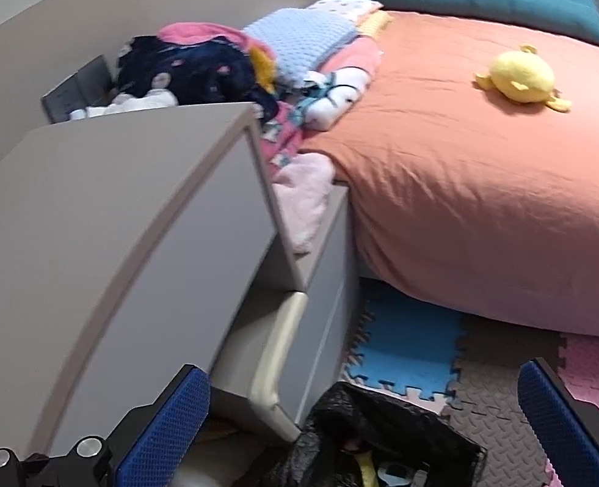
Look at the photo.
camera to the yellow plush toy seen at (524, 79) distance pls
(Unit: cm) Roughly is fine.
76 cm.
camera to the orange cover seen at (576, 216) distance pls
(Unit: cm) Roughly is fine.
59 cm.
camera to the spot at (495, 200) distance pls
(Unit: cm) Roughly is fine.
66 cm.
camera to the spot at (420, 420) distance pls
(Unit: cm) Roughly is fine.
60 cm.
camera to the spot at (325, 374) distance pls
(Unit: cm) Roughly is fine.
80 cm.
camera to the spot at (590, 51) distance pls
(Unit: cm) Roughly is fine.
109 cm.
